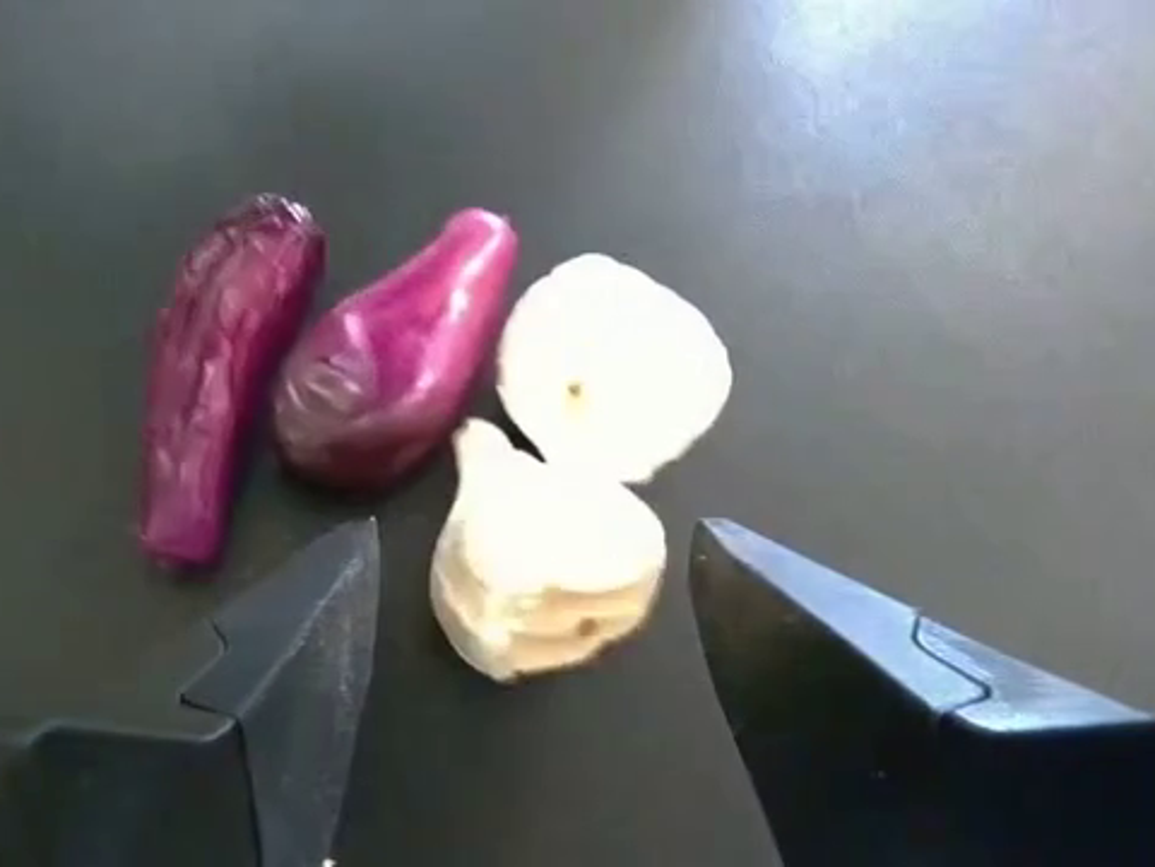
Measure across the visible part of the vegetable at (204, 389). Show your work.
True size ~ 6.3 cm
Opposite edges: (145, 548), (276, 196)
Size in pixels = sqrt((276 - 145)**2 + (548 - 196)**2) = 376 px
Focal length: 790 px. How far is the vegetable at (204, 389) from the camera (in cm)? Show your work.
Distance from the camera = focal length * true size / size in pixels = 790 * 6.3 / 376 = 13.2 cm
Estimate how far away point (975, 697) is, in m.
0.06
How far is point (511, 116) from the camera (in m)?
0.19
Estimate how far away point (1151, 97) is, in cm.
23.2
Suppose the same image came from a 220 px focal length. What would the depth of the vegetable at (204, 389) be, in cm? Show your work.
Distance from the camera = focal length * true size / size in pixels = 220 * 6.3 / 376 = 3.7 cm
